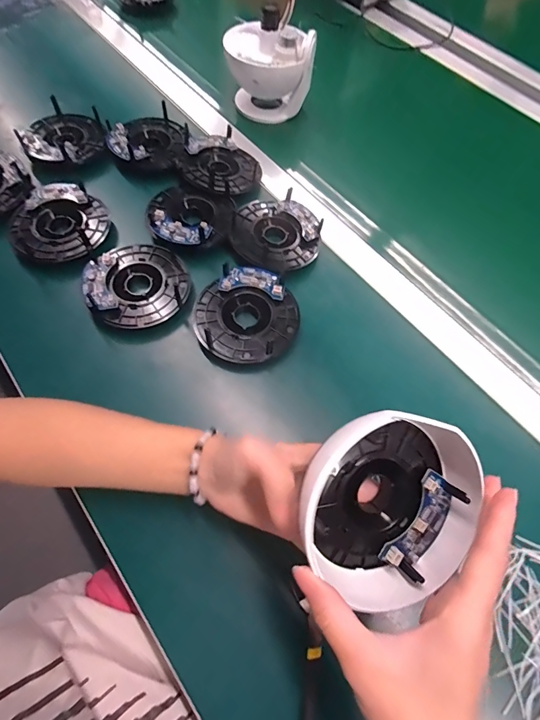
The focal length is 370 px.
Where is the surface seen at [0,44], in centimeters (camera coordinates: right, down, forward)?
(-44.7, -52.2, 61.4)

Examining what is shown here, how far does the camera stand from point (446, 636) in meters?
0.169

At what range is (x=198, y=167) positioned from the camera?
0.453m

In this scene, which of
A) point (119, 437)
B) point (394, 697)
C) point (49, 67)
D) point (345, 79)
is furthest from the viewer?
point (345, 79)

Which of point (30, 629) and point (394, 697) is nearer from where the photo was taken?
point (394, 697)

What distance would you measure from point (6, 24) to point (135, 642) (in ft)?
3.041

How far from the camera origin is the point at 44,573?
462 mm

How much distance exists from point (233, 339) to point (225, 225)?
0.145 m

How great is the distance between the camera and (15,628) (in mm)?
258

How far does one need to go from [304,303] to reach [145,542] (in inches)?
10.33

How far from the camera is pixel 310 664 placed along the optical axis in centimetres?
25.5

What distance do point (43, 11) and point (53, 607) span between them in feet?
3.027

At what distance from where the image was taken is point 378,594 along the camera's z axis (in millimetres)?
222

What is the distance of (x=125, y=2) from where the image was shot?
0.683 metres

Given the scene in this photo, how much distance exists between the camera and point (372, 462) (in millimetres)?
234

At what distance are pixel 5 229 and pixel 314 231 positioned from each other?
0.336m

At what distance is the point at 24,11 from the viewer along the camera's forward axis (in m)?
0.631

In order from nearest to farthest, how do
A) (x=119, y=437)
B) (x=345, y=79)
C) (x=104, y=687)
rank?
(x=119, y=437) < (x=104, y=687) < (x=345, y=79)

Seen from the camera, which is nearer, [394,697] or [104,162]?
[394,697]

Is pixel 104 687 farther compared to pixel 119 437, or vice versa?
pixel 104 687

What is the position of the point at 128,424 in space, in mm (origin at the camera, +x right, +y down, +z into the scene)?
(-102, 46, 267)

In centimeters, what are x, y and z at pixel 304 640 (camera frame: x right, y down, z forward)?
(2.5, 19.8, 26.1)

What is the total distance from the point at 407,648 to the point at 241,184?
457 millimetres
